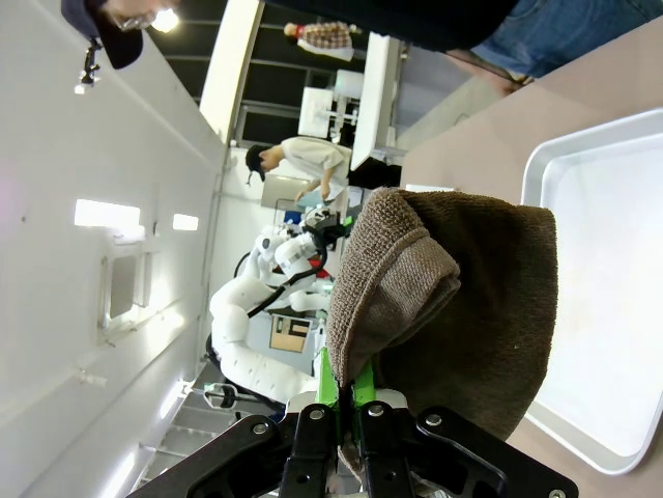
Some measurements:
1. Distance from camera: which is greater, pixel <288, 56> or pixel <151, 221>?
pixel <288, 56>
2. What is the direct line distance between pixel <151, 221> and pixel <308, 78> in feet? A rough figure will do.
14
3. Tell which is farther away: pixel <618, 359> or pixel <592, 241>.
pixel <592, 241>
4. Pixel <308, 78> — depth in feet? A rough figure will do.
21
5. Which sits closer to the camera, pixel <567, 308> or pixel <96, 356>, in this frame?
pixel <567, 308>
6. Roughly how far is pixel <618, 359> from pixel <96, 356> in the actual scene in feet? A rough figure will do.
10
